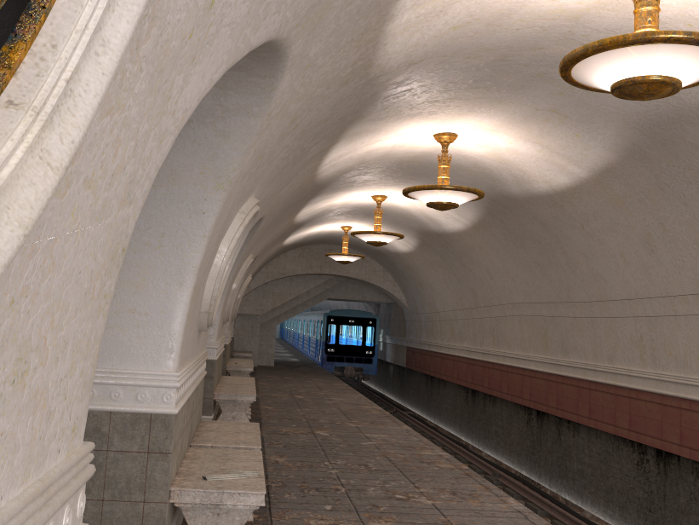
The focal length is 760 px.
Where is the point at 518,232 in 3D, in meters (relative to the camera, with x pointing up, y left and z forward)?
(0.50, -2.76, 12.42)

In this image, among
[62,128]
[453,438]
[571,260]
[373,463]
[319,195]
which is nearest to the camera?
[62,128]

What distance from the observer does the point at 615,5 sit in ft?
18.1

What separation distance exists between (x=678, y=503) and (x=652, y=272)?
2.76 meters

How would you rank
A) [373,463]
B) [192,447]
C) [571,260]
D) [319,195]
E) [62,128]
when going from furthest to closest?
[319,195] → [571,260] → [373,463] → [192,447] → [62,128]

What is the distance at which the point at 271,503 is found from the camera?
21.8 feet

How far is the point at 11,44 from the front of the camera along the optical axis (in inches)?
36.5

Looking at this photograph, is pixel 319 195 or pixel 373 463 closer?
pixel 373 463

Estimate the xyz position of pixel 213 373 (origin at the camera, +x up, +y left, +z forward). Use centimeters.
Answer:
(-157, 193, 1066)

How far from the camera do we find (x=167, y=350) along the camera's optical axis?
477 centimetres

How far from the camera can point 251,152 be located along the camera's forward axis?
15.0 ft

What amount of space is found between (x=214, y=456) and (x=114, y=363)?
61.5 inches

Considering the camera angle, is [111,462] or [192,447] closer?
[111,462]

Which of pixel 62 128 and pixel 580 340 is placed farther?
pixel 580 340

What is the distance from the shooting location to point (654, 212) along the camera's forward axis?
8.66 m

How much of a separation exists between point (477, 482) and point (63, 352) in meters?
7.15

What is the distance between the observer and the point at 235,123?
422cm

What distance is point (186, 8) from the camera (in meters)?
1.74

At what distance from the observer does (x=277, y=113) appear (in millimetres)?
4509

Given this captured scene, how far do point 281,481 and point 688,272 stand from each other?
5066 millimetres

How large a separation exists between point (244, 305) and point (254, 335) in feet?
4.13

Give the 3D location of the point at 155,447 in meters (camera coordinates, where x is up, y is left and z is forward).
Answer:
(-1.16, 1.21, 4.71)

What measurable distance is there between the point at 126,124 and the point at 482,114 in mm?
7217
